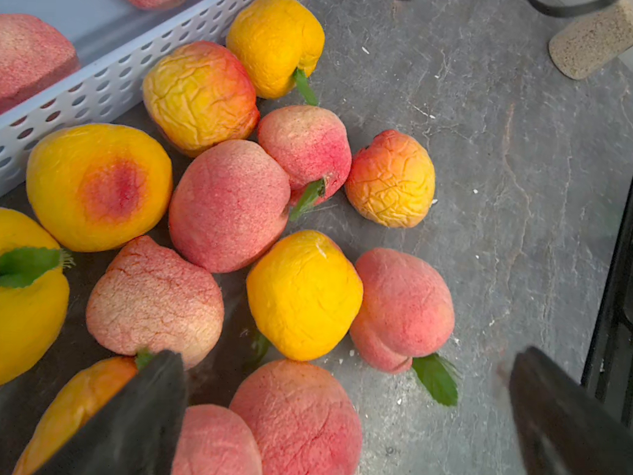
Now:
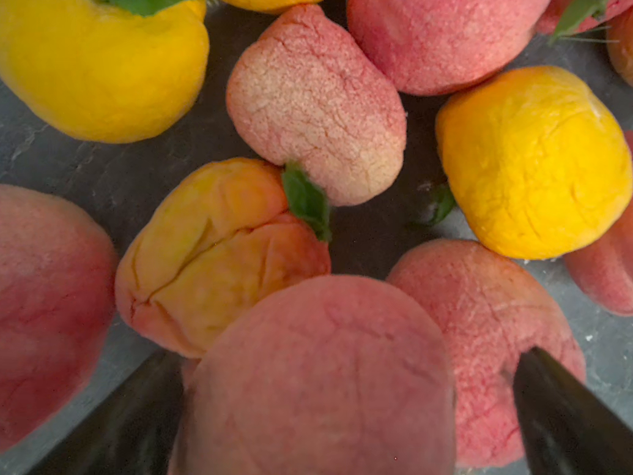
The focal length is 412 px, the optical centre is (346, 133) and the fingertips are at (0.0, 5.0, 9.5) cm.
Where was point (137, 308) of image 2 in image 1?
out of view
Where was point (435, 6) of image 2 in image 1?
[217, 222]
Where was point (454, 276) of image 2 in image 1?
[264, 384]
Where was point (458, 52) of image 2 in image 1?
[239, 242]
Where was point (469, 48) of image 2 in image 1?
[245, 238]
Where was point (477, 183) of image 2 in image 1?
[268, 318]
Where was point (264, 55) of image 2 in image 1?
[111, 283]
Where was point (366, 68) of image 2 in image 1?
[184, 268]
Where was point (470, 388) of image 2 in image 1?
[274, 455]
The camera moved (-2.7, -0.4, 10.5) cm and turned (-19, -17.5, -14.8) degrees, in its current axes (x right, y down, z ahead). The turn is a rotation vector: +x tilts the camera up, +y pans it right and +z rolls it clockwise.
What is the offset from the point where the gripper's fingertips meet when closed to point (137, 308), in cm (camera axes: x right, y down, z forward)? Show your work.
In image 1: out of view, so can't triangulate
Depth: about 13.0 cm
Right of the camera: about -6.6 cm
Down from the camera: about 5.2 cm
Offset = (right, down, depth) - fingertips = (-6.6, 5.2, 13.0) - (0.0, 5.0, 9.5) = (-6.6, 0.2, 3.5) cm
Between the fingers? no
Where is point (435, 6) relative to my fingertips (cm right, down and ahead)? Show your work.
In image 1: (217, 222)
Lens distortion: small
Corrected for the turn = (217, 222) rotated by (19, 17.5, 14.8) degrees = (347, 65)
Shift in x = 347 - 435 = -88 px
Pixels from centre = 347 - 346 = 1 px
Depth = (focal length * move right - pixels from centre * move ahead) / shift = (412 * (-2.7) - 1 * 10.5) / (-88) = (-1112.4 - 10.5) / (-88) = -1122.9 / (-88) = 12.8 cm
Right of the camera: about 2.8 cm
Down from the camera: about -3.7 cm
Offset = (right, down, depth) - fingertips = (2.8, -3.7, 12.8) - (0.0, 5.0, 9.5) = (2.8, -8.7, 3.3) cm
Between the fingers? no
